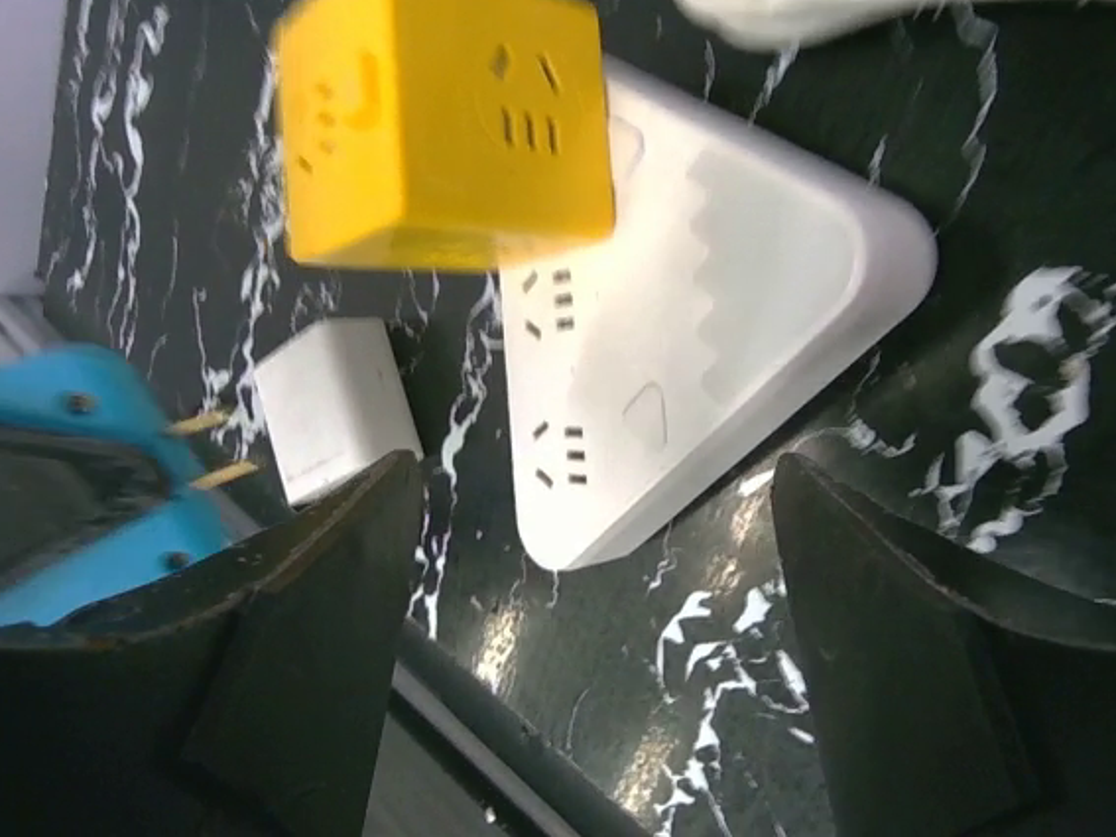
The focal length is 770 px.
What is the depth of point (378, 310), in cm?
30.2
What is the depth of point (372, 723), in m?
0.119
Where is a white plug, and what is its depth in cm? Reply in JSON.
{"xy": [329, 385], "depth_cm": 27.4}
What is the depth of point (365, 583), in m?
0.113
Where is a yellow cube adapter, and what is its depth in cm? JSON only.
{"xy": [443, 97], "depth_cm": 15.6}
